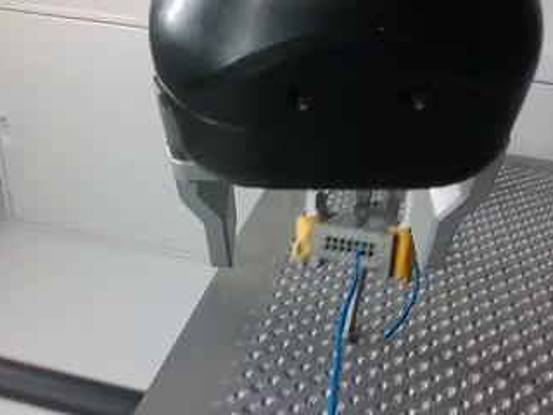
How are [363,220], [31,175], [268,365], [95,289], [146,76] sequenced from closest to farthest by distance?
[363,220], [268,365], [146,76], [95,289], [31,175]

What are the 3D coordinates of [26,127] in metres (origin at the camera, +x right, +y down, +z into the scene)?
(-0.756, -0.243, 1.616)

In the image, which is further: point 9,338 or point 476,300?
point 9,338

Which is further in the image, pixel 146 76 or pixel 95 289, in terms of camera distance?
pixel 95 289

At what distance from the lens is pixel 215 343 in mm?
416

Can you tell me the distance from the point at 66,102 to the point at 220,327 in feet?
4.33

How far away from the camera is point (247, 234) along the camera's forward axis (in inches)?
22.34

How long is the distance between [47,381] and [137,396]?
7.1 cm

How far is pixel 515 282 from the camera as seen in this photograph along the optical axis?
53.2 centimetres

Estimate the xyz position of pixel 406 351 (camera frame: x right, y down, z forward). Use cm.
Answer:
(10.7, 11.8, 42.7)

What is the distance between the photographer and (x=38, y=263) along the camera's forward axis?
1.64 m

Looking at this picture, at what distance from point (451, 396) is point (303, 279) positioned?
17.2 centimetres

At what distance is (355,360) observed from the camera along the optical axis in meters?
0.42

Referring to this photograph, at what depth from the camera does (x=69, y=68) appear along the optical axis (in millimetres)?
1500

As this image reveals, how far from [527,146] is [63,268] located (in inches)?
53.80

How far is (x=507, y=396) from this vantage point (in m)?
0.39

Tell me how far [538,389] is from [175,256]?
4.754 feet

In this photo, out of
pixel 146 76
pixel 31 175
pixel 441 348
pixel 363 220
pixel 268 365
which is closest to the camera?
pixel 363 220

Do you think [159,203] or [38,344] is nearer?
[38,344]

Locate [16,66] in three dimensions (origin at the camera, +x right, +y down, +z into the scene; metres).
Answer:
(-0.742, -0.402, 1.528)

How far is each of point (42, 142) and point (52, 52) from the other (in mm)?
290

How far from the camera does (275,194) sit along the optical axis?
25.84 inches

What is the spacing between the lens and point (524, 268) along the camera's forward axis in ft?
1.82
